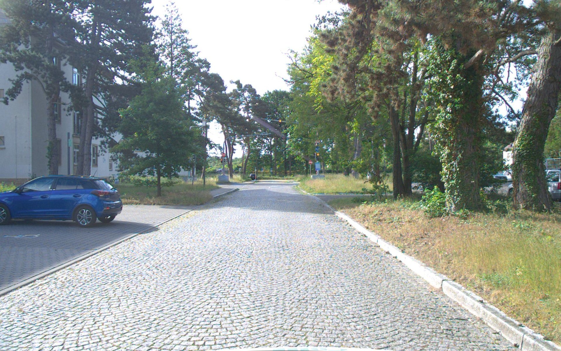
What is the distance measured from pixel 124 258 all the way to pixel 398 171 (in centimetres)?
1498

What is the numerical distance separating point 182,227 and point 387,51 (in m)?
8.60

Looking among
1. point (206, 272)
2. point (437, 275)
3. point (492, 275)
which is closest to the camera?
point (492, 275)

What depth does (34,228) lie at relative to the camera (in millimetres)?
14251

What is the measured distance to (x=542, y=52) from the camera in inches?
512

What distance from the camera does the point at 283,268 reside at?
7.64 m

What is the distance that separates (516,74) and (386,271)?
13.3 metres

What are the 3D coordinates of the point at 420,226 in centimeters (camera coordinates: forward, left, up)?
(1051, -301, -114)

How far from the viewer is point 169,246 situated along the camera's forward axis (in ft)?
33.9

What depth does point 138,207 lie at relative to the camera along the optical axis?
2285cm

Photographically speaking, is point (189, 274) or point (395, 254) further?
point (395, 254)

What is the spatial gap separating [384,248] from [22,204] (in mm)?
10707

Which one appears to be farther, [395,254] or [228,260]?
[395,254]

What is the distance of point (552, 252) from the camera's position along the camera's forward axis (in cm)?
625

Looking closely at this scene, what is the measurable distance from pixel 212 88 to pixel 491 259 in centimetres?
6653

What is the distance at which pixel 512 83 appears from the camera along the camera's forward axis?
18335 millimetres

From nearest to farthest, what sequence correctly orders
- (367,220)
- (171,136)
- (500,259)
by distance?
(500,259)
(367,220)
(171,136)

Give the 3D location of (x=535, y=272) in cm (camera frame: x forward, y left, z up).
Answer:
(552, -293, -111)

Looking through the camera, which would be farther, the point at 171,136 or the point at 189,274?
the point at 171,136

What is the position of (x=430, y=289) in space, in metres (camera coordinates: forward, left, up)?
(6.59, -2.04, -1.55)

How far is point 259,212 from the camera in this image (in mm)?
18467

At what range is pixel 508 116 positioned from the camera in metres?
18.1

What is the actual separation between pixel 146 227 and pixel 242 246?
586 cm
